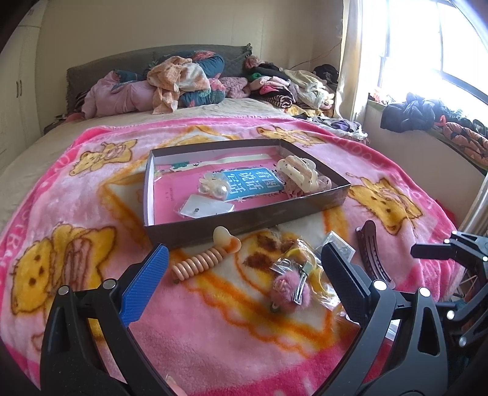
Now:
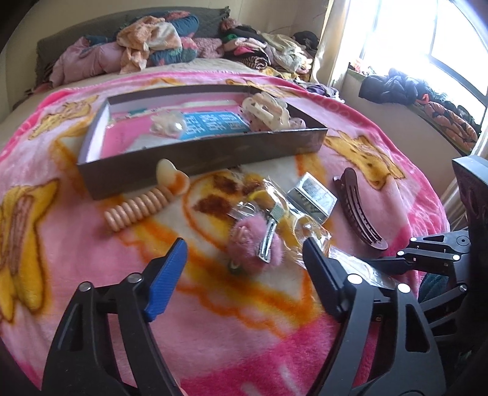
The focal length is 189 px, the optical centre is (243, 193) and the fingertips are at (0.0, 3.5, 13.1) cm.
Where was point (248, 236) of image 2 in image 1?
[287, 287]
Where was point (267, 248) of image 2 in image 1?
[300, 294]
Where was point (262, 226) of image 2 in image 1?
[297, 280]
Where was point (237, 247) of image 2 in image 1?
[279, 295]
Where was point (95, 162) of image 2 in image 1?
[161, 226]
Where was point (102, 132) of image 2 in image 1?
[152, 187]
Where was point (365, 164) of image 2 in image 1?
[384, 210]
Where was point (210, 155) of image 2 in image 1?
[253, 219]
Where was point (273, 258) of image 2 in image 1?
[303, 301]
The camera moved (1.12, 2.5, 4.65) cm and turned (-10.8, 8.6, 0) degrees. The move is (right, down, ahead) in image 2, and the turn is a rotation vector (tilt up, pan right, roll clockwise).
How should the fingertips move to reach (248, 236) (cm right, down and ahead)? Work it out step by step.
In image 1: (287, 287)
Lens distortion: too large to triangulate
Depth ≈ 11.1 cm
Right of the camera = (x − centre x) × depth / focal length = (248 − 243) × 11.1 / 189 = 0.3 cm
Down from the camera = (y − centre y) × depth / focal length = (236 − 193) × 11.1 / 189 = 2.5 cm
Offset = (right, down, depth) − fingertips = (0.3, 2.5, 11.1) − (0.0, 3.5, 13.1) = (0.3, -1.0, -2.0) cm
Between the fingers? maybe
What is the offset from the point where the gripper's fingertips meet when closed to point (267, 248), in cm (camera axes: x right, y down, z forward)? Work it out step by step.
In image 1: (300, 294)
Lens distortion: too large to triangulate
Depth ≈ 11.1 cm
Right of the camera = (x − centre x) × depth / focal length = (267 − 243) × 11.1 / 189 = 1.4 cm
Down from the camera = (y − centre y) × depth / focal length = (248 − 193) × 11.1 / 189 = 3.2 cm
Offset = (right, down, depth) − fingertips = (1.4, 3.2, 11.1) − (0.0, 3.5, 13.1) = (1.4, -0.3, -2.0) cm
Between the fingers? yes
